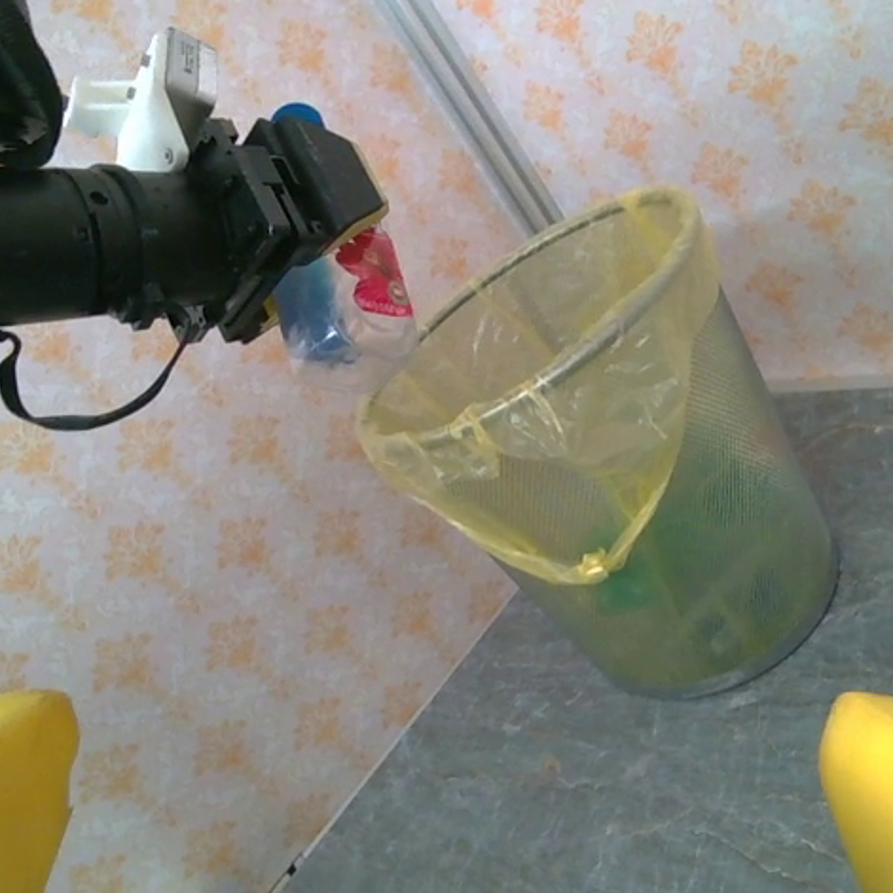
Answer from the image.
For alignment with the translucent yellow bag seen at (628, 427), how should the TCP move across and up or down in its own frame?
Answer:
9.1 cm to the right and 8.3 cm down.
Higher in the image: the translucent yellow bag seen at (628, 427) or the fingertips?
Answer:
The translucent yellow bag seen at (628, 427).
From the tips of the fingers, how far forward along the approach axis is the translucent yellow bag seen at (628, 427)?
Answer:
27.6 cm.
